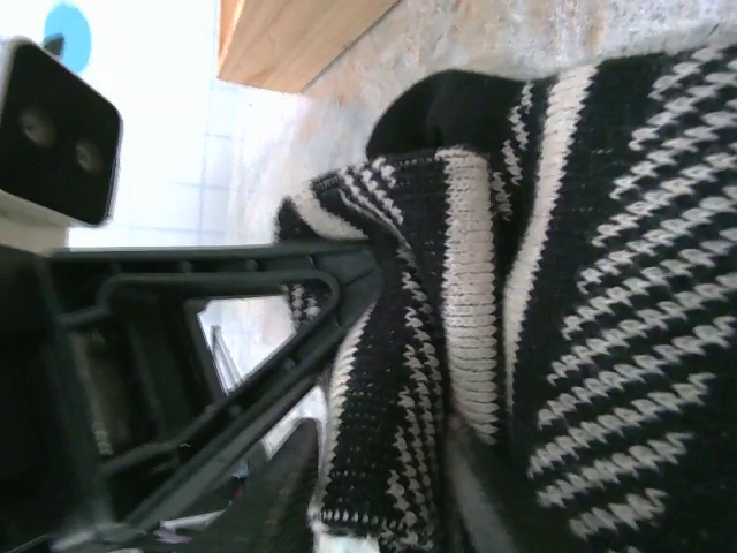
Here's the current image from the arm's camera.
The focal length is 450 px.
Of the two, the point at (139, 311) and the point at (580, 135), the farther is the point at (139, 311).
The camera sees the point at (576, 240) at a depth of 0.070 metres.
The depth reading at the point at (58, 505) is 0.087 metres.
